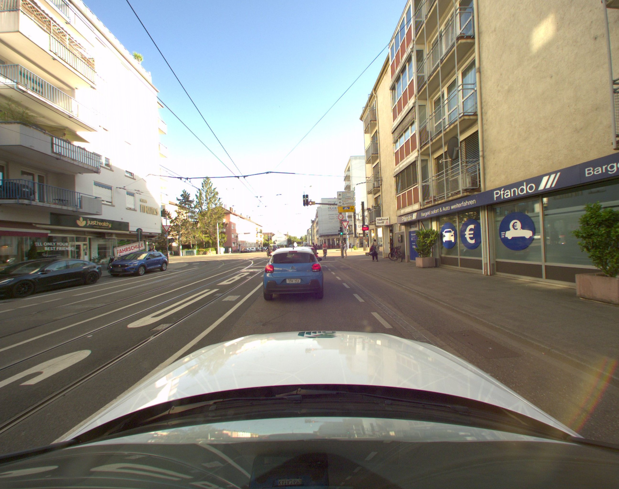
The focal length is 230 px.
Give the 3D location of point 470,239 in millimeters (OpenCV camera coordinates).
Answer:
(6224, -129, 9222)

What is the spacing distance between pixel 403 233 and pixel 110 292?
50.4ft

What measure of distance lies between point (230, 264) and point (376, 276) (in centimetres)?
1416

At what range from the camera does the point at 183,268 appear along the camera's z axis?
19448 mm

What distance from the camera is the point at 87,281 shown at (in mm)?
11773

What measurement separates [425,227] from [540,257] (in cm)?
621

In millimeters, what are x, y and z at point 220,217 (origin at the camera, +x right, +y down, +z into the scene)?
(-23955, -6428, 59468)

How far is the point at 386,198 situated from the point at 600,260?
14.0m

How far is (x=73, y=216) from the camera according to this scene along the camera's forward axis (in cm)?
1505

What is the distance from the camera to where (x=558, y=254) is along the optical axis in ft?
20.2

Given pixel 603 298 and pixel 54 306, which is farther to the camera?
pixel 54 306

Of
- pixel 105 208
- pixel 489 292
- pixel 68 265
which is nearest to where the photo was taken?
pixel 489 292

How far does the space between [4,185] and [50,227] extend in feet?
10.2

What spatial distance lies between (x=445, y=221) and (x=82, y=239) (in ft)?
83.5

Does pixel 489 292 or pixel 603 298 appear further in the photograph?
pixel 489 292

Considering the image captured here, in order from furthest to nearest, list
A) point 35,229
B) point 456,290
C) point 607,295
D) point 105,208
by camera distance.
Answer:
point 105,208
point 35,229
point 456,290
point 607,295

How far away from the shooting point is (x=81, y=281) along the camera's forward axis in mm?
11606

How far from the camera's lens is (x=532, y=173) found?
6.57 meters

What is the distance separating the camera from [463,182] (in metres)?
8.74

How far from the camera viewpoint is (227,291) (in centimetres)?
801

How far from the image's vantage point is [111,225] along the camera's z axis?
1803 cm

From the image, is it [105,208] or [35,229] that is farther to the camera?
[105,208]

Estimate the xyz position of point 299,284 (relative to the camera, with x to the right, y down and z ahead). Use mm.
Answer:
(-385, 1079, 6138)
